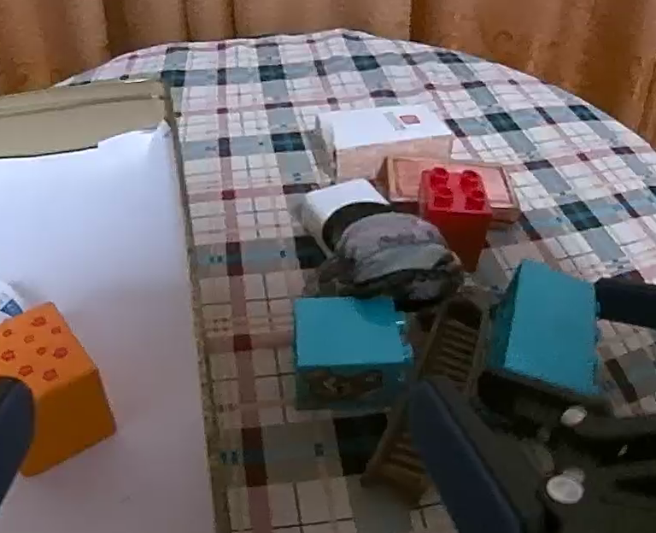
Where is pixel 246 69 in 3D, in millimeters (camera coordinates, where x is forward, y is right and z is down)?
(408, -64, -163)

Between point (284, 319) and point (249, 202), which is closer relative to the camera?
point (284, 319)

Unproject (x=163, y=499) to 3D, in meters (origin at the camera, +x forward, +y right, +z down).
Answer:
(0.154, -0.051, 0.078)

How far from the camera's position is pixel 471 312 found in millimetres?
222

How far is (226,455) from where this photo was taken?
0.594 feet

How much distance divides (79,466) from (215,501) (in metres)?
0.068

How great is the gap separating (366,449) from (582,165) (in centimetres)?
25.4

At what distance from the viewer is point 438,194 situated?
0.769ft

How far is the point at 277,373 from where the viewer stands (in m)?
0.210

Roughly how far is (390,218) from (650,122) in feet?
2.229

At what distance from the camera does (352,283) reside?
202 millimetres

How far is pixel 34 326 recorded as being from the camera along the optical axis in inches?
6.02

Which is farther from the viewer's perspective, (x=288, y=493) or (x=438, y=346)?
(x=438, y=346)

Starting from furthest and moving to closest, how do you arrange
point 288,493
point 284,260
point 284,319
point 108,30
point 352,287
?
point 108,30
point 284,260
point 284,319
point 352,287
point 288,493

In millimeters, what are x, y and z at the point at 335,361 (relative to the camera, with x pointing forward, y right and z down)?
(179, 3, 33)

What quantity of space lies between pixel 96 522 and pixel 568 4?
79.4 cm

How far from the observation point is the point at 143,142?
306 millimetres

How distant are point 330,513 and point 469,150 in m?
0.252

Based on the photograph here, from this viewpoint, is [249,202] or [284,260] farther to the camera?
[249,202]

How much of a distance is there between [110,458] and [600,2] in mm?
800

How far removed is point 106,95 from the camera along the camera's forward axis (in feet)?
0.951

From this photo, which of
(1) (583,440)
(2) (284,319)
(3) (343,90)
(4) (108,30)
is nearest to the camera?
(1) (583,440)

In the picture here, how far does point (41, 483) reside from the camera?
14.9 centimetres
